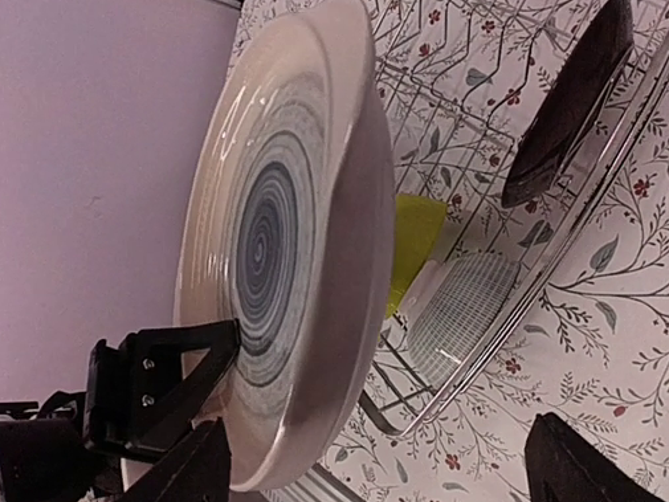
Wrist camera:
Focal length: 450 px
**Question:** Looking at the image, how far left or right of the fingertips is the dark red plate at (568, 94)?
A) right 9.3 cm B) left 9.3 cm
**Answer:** A

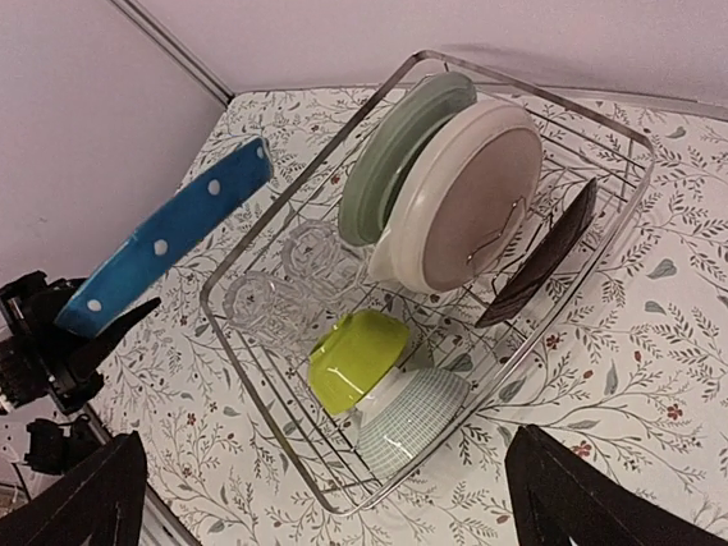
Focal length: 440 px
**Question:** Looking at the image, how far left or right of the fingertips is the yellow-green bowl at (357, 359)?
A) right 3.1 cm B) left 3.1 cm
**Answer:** A

